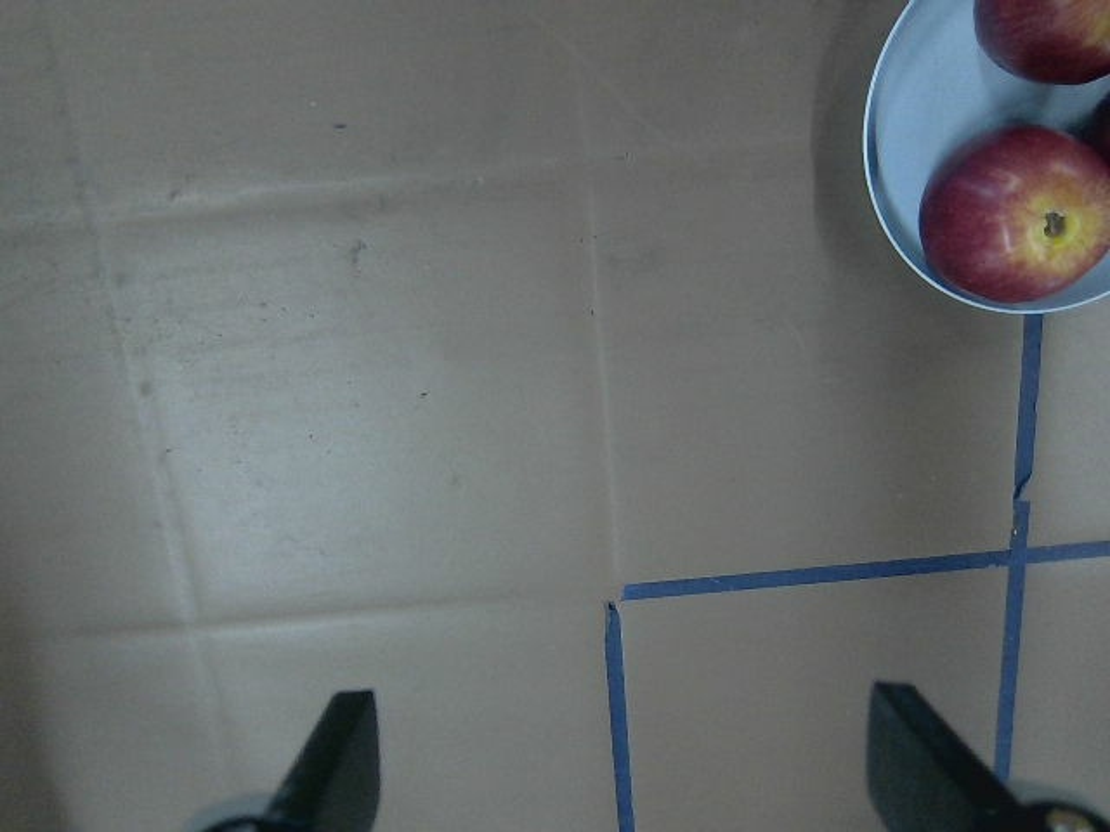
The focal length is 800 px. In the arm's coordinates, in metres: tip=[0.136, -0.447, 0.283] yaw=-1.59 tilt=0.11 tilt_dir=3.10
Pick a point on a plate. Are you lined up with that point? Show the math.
Plate: pixel (939, 94)
Spot straight below the gripper: (583, 416)
Gap right in the image ≈ 0.177 m
Gap up in the image ≈ 0.162 m
Image right, in the arm's axes = (cos(yaw), sin(yaw)) = (cos(-1.59), sin(-1.59)) = (-0.019, -1.000)
Image up, in the arm's axes = (-sin(yaw), cos(yaw)) = (1.000, -0.019)
Move = gap right · image right + gap up · image up = 0.177 · (-0.019, -1.000) + 0.162 · (1.000, -0.019) = (0.159, -0.180) m
Target = tip + move = (0.136, -0.447) + (0.159, -0.180) = (0.295, -0.627) m
Distance to move = √(0.159² + (-0.180)²) = 0.240 m
Lined up (within 0.02 m)? 0.240 ≥ 0.02, so no
